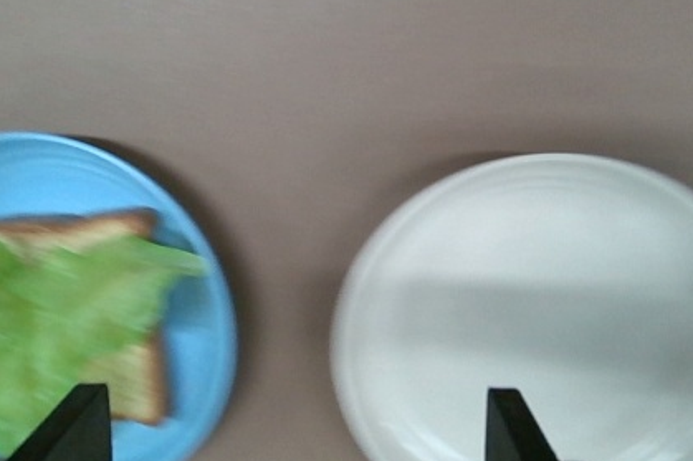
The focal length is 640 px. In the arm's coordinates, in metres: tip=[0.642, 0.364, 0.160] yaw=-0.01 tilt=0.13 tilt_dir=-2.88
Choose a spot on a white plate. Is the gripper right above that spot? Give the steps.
White plate: at (556, 341)
Spot straight below the gripper: (362, 240)
Offset right in the picture ≈ 0.095 m
Offset up in the picture ≈ -0.049 m
Picture right, in the arm's axes = (cos(yaw), sin(yaw)) = (cos(-0.01), sin(-0.01)) = (1.000, -0.010)
Picture up, in the arm's axes = (-sin(yaw), cos(yaw)) = (0.010, 1.000)
Move = offset right × picture right + offset up × picture up = 0.095 × (1.000, -0.010) + (-0.049) × (0.010, 1.000) = (0.095, -0.050) m
New position = tip + move = (0.642, 0.364) + (0.095, -0.050) = (0.737, 0.314) m
Length of the move = √(0.095² + (-0.050)²) = 0.107 m
Lined up (within 0.02 m)? 0.107 ≥ 0.02, so no
